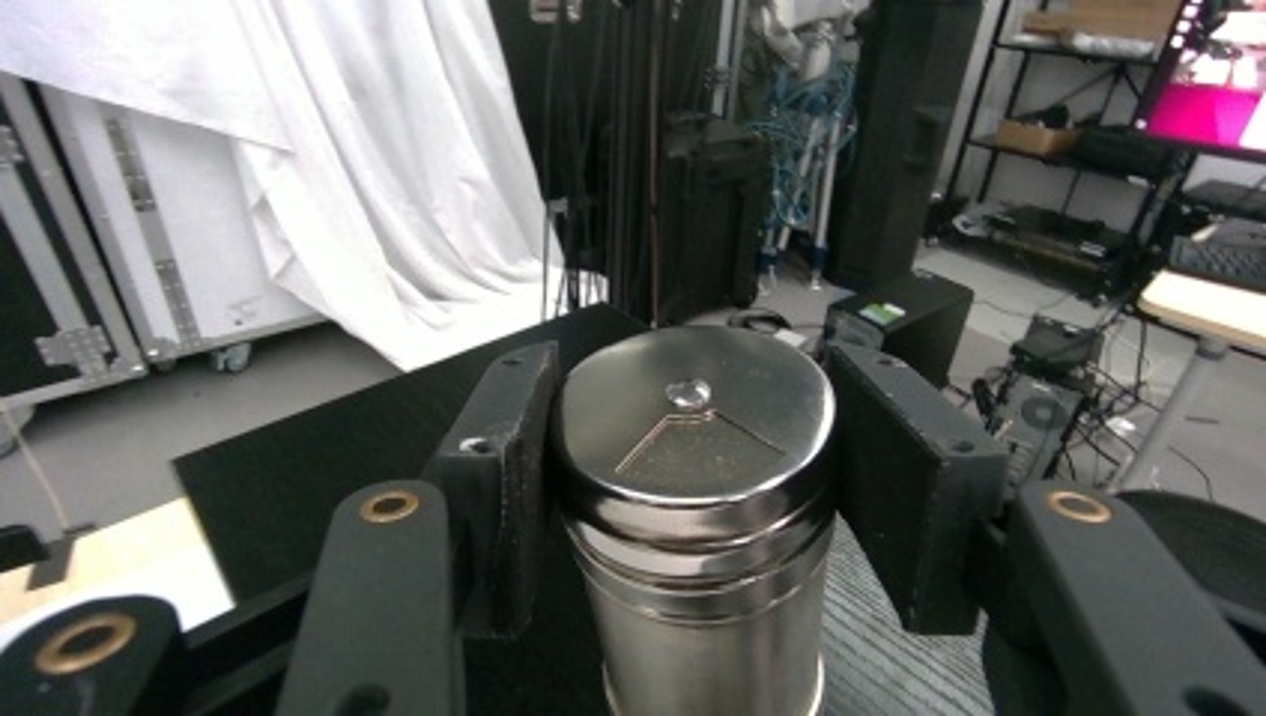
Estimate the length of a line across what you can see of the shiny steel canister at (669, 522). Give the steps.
Actual size ≈ 3.3 cm
Endpoints: (568, 522), (831, 522)
Size in pixels = 831 - 568 = 263 px
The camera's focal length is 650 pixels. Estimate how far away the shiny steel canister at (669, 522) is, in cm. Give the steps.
Depth = focal length * actual size / size in pixels = 650 * 3.3 / 263 = 8.2 cm
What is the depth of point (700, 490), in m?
0.07
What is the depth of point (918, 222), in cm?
226.8
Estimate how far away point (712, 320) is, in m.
2.18
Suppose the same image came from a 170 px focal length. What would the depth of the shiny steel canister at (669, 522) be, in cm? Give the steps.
Depth = focal length * actual size / size in pixels = 170 * 3.3 / 263 = 2.1 cm
